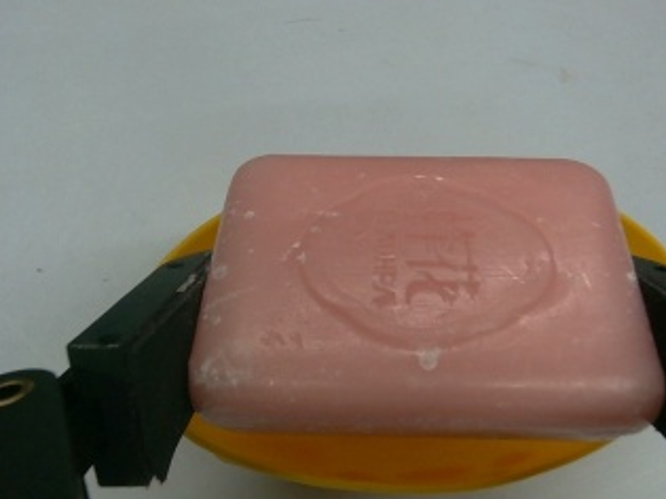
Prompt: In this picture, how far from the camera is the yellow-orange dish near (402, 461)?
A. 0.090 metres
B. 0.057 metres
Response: A. 0.090 metres

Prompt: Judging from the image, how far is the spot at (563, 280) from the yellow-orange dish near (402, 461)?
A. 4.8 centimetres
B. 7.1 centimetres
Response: A. 4.8 centimetres

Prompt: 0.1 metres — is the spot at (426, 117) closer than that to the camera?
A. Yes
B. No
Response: B. No

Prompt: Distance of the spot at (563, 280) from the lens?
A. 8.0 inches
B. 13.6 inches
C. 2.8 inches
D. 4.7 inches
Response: C. 2.8 inches

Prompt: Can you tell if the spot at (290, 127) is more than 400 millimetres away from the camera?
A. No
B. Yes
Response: A. No

